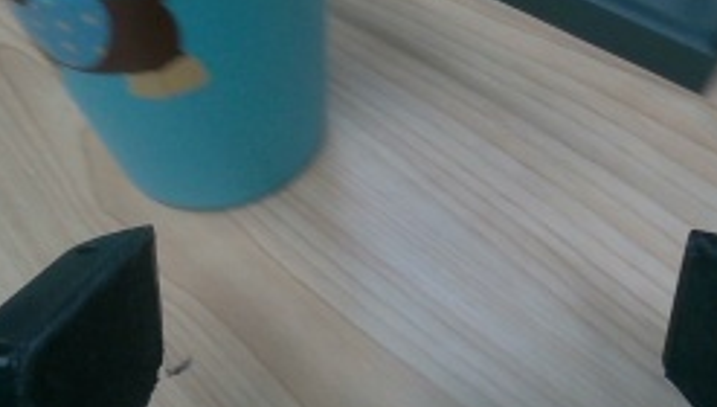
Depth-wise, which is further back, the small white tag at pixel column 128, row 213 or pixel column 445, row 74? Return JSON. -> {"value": null}
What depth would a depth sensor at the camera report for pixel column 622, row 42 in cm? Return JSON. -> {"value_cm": 18.6}
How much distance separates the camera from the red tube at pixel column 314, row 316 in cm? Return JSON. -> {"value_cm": null}
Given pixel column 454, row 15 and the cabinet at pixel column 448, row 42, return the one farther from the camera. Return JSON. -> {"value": null}
